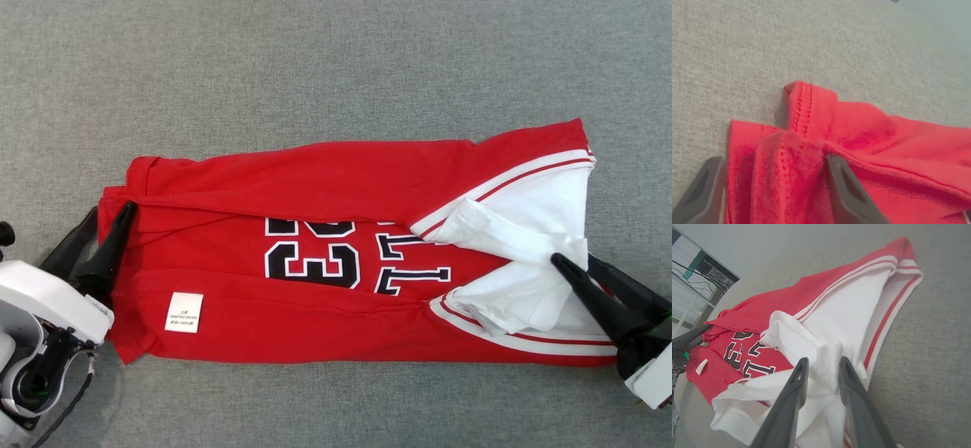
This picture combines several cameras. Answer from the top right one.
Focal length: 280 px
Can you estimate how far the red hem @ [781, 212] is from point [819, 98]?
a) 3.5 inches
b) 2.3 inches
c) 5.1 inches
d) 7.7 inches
b)
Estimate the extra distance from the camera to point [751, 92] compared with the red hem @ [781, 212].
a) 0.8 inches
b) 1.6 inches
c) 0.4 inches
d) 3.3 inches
b)
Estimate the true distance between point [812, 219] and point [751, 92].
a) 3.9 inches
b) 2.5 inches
b)
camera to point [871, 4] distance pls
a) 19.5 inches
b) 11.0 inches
b)
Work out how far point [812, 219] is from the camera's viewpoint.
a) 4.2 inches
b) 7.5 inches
a)
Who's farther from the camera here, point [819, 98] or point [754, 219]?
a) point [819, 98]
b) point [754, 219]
a)
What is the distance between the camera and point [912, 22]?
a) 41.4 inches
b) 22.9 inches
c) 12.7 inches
c)
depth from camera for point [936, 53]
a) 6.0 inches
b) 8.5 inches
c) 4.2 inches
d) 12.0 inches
d)
